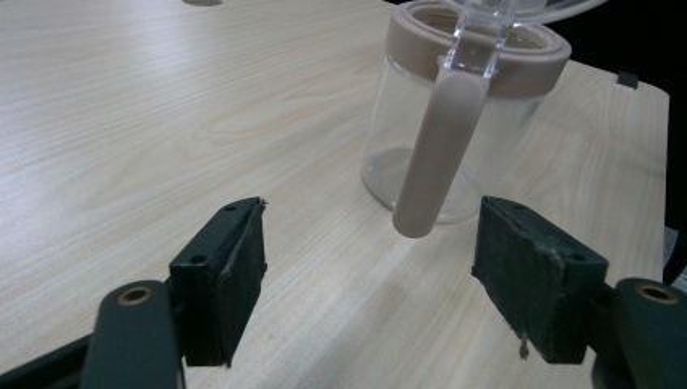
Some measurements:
the brown handle grasp width: 1.7 centimetres.
length estimate for the brown handle: 6.8 centimetres.
depth at the brown handle: 11.4 centimetres.
